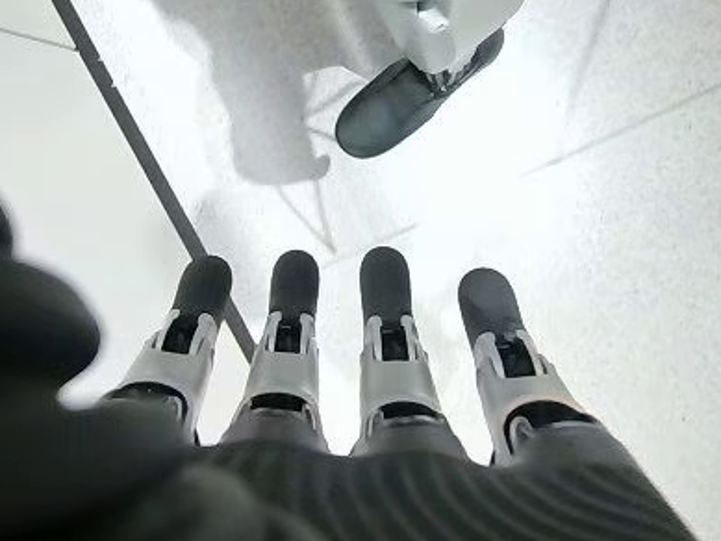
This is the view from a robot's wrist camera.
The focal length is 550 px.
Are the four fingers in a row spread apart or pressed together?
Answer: Spread apart
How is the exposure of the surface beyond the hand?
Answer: It is very bright and looks washed out in places.
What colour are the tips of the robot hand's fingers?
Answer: Black or dark grey
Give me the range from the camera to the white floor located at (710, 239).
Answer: 22.1 inches.
